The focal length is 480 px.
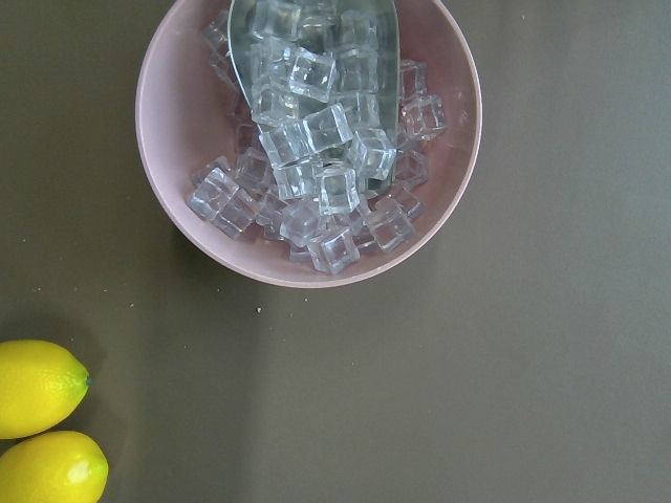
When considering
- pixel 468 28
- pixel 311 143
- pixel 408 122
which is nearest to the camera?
pixel 311 143

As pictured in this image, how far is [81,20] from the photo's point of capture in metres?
0.37

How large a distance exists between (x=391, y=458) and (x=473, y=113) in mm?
268

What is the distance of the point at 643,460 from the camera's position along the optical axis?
386 millimetres

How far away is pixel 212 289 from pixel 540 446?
28.8cm

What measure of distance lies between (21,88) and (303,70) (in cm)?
24.1

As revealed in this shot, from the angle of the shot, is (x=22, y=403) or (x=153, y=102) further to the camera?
(x=22, y=403)

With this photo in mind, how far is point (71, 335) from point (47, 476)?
0.10 meters

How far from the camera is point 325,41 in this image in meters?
0.29

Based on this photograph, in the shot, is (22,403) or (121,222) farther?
(121,222)

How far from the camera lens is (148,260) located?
1.240ft

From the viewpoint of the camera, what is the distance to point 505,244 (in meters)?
0.38

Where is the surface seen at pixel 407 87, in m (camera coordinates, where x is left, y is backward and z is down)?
(-0.048, -0.329, -0.110)

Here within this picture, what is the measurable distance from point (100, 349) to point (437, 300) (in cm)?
26.8

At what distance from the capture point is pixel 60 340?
0.38 metres

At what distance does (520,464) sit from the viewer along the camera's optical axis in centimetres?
38.6

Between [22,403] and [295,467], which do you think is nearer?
[22,403]

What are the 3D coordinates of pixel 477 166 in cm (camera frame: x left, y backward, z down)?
(-11.0, -37.8, -6.5)

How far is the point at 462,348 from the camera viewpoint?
0.38 m

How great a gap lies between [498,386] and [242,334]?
0.676 feet

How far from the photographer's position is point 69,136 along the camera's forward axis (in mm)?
374

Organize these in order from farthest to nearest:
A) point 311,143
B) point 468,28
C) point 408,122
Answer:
point 468,28 > point 408,122 > point 311,143

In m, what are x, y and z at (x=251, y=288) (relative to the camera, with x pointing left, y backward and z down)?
(0.067, -0.380, 0.030)
